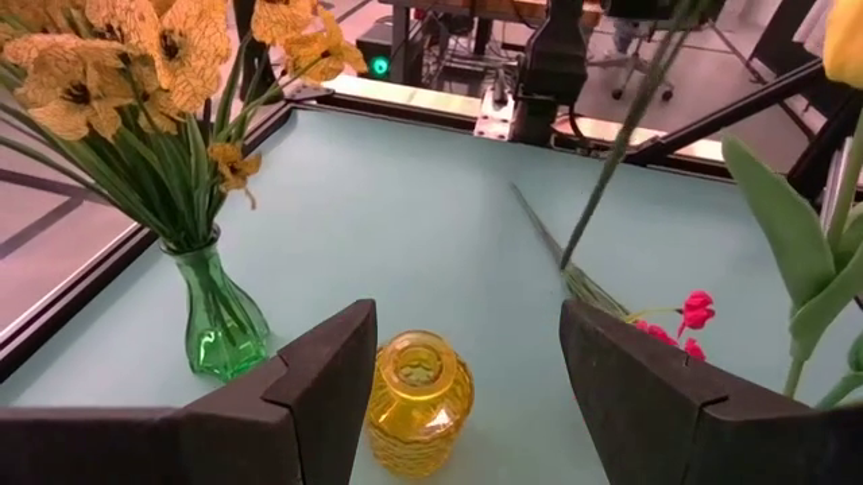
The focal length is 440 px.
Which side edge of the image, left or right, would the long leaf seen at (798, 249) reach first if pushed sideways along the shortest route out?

Right.

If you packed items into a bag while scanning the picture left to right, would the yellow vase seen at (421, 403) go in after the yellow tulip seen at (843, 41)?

No.

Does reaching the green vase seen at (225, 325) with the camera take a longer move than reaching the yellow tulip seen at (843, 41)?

Yes.

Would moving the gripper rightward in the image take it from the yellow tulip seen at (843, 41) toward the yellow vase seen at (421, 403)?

No.

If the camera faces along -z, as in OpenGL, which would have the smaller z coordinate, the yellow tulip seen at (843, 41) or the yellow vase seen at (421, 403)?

The yellow vase.

